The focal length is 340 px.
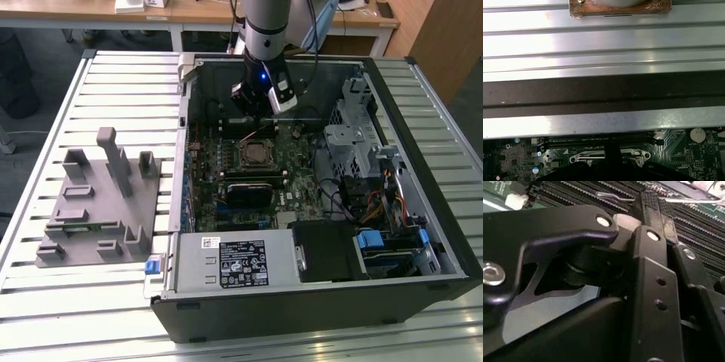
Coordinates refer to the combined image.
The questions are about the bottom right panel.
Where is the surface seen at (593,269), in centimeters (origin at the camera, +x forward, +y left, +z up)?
(11.0, 0.3, 0.1)

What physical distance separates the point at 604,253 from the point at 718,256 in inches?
4.62

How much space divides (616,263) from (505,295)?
4.8cm

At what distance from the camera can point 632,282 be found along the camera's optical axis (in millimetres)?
92

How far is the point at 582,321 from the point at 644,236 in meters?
0.05

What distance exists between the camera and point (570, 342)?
0.07m

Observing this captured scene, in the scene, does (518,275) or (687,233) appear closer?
(518,275)

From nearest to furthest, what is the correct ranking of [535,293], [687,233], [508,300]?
[508,300] → [535,293] → [687,233]

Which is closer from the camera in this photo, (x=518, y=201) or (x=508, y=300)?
(x=508, y=300)

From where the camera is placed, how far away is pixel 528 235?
90mm

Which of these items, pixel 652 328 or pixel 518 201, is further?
pixel 518 201

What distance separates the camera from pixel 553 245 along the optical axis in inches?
3.74

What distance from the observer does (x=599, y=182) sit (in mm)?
179

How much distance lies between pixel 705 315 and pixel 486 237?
0.06m

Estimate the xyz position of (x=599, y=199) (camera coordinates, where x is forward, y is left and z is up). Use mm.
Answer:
(185, 3, 41)

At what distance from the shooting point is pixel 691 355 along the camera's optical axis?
83 mm

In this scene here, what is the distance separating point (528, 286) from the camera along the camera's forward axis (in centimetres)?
9.7

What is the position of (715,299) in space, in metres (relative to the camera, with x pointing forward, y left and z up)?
(0.096, -0.032, -0.008)

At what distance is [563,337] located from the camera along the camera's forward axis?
0.239ft

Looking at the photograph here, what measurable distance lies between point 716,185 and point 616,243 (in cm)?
8.3

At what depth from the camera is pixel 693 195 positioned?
17.8cm

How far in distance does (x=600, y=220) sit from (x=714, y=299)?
0.146 feet

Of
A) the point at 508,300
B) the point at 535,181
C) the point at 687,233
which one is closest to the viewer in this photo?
the point at 508,300
